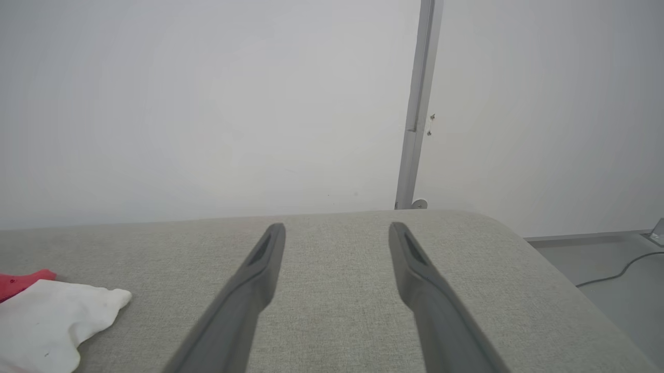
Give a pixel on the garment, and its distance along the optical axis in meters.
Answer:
[52, 316], 0.218 meters

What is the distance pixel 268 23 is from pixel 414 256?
0.47 m

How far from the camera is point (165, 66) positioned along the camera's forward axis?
0.43 m

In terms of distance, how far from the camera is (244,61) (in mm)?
448

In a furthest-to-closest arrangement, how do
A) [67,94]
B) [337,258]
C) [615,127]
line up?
[615,127], [67,94], [337,258]

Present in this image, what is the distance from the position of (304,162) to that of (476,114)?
404 millimetres

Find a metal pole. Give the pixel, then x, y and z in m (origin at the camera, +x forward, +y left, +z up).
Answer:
[415,104], at (0.538, -0.179, 0.171)

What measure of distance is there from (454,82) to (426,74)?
72mm

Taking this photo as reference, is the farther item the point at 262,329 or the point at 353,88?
the point at 353,88

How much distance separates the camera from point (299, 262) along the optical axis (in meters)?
0.32

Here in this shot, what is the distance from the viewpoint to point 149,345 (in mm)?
223

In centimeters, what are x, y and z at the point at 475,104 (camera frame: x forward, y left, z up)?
(56.1, -32.3, 18.0)

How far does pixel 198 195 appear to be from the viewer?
55.2 cm

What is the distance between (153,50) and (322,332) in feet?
1.66

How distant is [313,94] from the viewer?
1.599 feet

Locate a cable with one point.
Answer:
(623,271)

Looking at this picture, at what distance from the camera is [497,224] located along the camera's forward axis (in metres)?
0.44

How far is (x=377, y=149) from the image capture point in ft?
1.80

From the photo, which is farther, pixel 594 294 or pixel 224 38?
pixel 594 294

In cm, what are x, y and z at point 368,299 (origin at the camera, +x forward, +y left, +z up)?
(27.2, -4.0, -12.2)
